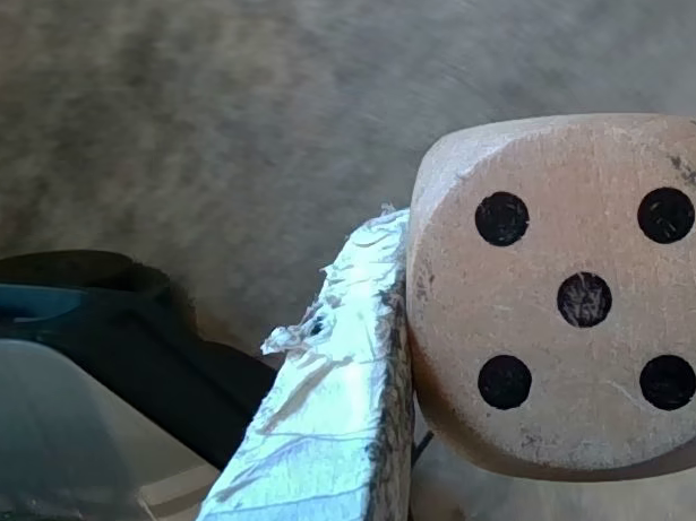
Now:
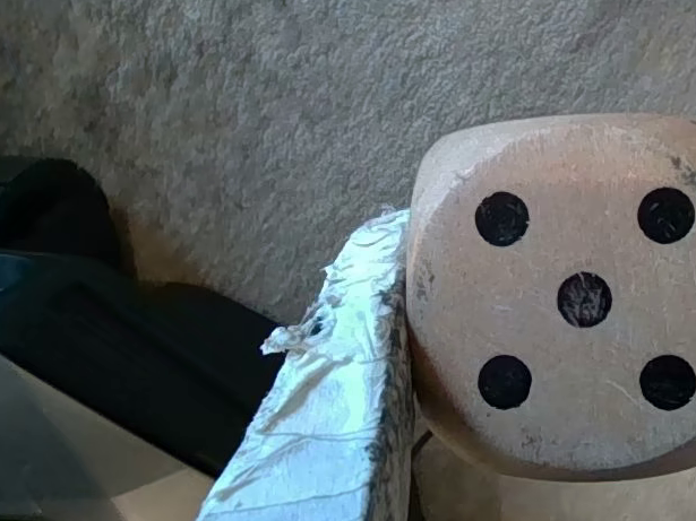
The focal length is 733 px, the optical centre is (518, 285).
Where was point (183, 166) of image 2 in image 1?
[219, 121]
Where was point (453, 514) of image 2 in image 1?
[456, 509]
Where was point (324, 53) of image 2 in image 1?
[358, 15]
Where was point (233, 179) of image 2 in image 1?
[264, 134]
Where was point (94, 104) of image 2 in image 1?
[142, 60]
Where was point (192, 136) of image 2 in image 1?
[230, 92]
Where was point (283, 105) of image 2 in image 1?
[317, 63]
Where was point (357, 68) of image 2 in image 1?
[387, 29]
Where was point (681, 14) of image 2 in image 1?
out of view
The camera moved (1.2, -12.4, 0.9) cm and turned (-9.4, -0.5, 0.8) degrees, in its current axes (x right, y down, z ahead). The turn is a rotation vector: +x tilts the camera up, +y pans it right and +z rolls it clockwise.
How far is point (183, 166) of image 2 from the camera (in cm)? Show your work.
Same point in image 1: (219, 121)
Lens distortion: small
With the camera's turn undone = (219, 121) rotated by (9.4, 0.5, -0.8) degrees = (208, -6)
Parallax in y = -6 - 166 = -172 px
Pixels from centre = -6 - 285 = -291 px
Depth = (focal length * move down - pixels from centre * move ahead) / parallax = (733 * (-12.4) - (-291) * 0.9) / (-172) = (-9089.2 - (-261.9)) / (-172) = -8827.3 / (-172) = 51.3 cm
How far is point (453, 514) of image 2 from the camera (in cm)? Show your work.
Same point in image 1: (456, 509)
Lens distortion: small
With the camera's turn undone = (456, 509) rotated by (9.4, 0.5, -0.8) degrees = (467, 383)
Parallax in y = 383 - 514 = -131 px
Pixels from centre = 383 - 285 = 98 px
Depth = (focal length * move down - pixels from centre * move ahead) / parallax = (733 * (-12.4) - 98 * 0.9) / (-131) = (-9089.2 - 88.2) / (-131) = -9177.4 / (-131) = 70.1 cm
